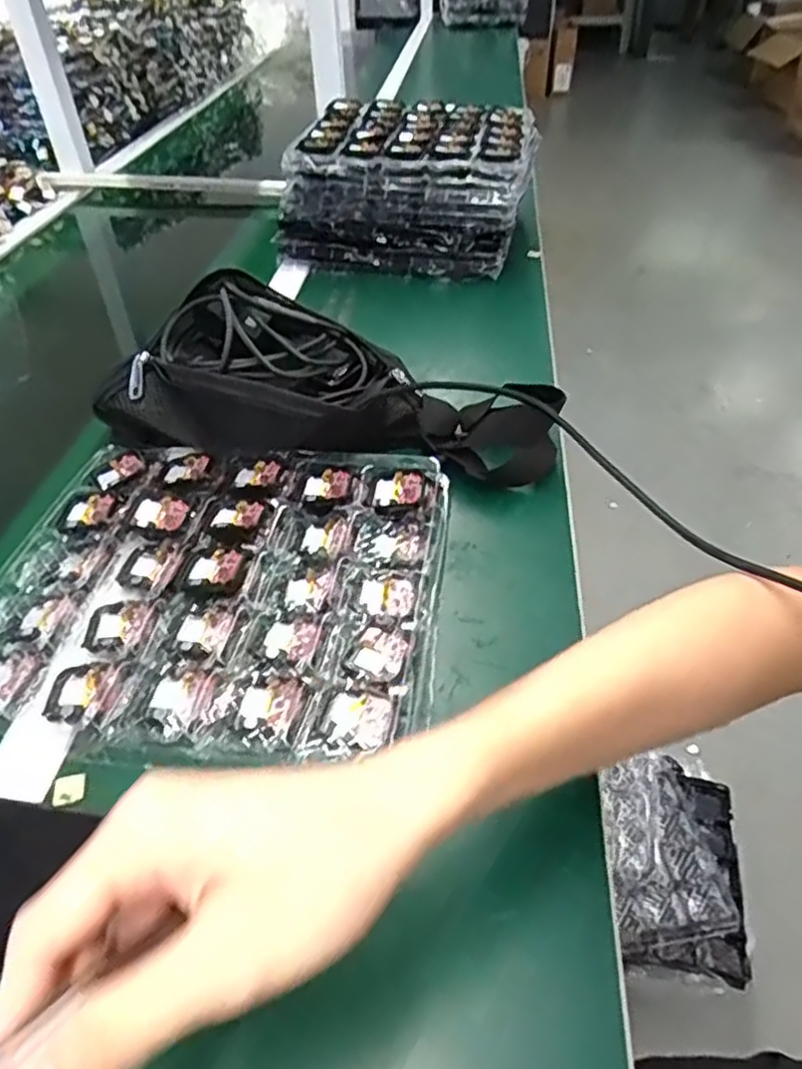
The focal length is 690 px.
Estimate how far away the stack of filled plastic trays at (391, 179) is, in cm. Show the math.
Edge pixels: (283, 189), (526, 189)
Real size ~ 32.5 cm
Size in pixels = 526 - 283 = 243 px
Distance from the camera = focal length * real size / size in pixels = 690 * 32.5 / 243 = 92.3 cm
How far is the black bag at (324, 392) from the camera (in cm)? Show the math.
Edge pixels: (95, 397), (556, 451)
Real size ~ 38.4 cm
Size in pixels = sqrt((556 - 95)**2 + (451 - 397)**2) = 464 px
Distance from the camera = focal length * real size / size in pixels = 690 * 38.4 / 464 = 57.1 cm
